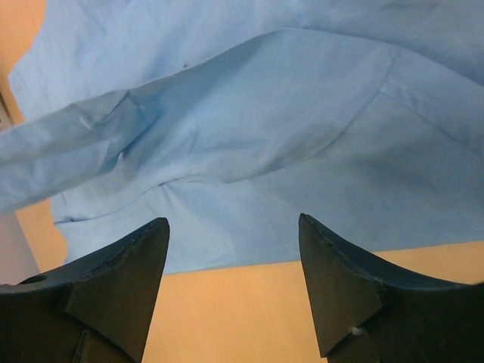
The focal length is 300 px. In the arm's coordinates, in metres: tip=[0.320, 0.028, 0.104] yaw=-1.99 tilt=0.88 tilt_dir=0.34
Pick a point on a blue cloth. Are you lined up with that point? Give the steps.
Blue cloth: at (228, 117)
Going straight down, the gripper lands at: (301, 190)
Offset right in the image: about -0.058 m
Offset up in the image: about 0.046 m
Image right, in the arm's axes = (cos(yaw), sin(yaw)) = (cos(-1.99), sin(-1.99)) = (-0.407, -0.913)
Image up, in the arm's axes = (-sin(yaw), cos(yaw)) = (0.913, -0.407)
Move = offset right * image right + offset up * image up = -0.058 * (-0.407, -0.913) + 0.046 * (0.913, -0.407) = (0.066, 0.034) m
Target = tip + move = (0.320, 0.028) + (0.066, 0.034) = (0.386, 0.062) m
Distance to move = sqrt(0.066^2 + 0.034^2) = 0.074 m
Lined up (within 0.02 m)? 0.074 >= 0.02, so no
